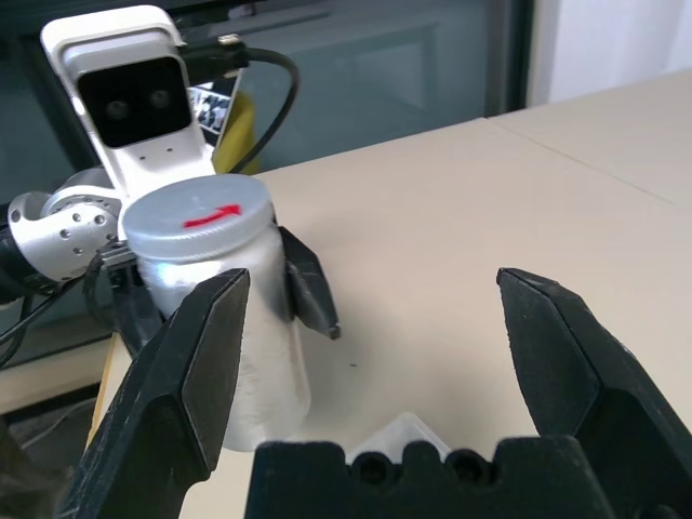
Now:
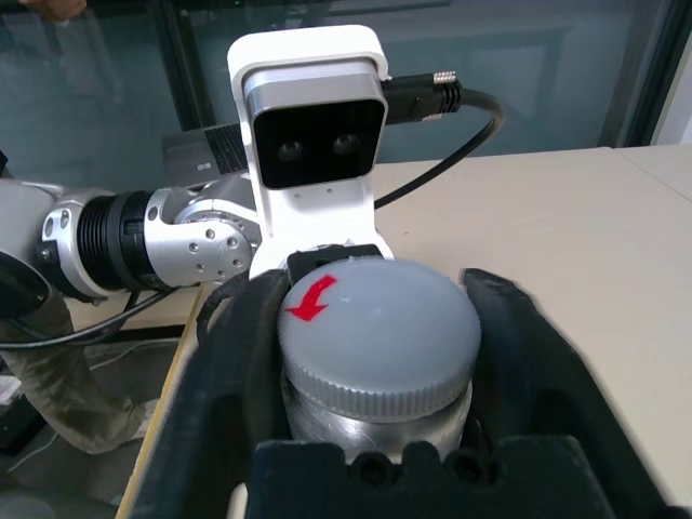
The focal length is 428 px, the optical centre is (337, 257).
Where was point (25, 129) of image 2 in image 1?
out of view
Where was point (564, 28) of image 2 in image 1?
[429, 23]
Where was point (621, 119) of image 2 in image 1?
[497, 97]
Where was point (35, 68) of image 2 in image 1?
out of view
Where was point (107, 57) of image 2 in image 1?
out of view
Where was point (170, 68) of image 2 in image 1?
[52, 114]
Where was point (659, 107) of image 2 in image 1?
[525, 81]
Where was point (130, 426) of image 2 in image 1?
hidden
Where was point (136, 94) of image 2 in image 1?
[20, 147]
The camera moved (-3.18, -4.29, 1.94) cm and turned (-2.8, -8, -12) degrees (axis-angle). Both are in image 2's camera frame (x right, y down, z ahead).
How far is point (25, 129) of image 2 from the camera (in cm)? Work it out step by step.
In image 1: out of view, so can't triangulate
Depth: about 119.6 cm
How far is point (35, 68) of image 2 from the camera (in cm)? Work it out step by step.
In image 1: out of view, so can't triangulate
Depth: about 110.6 cm
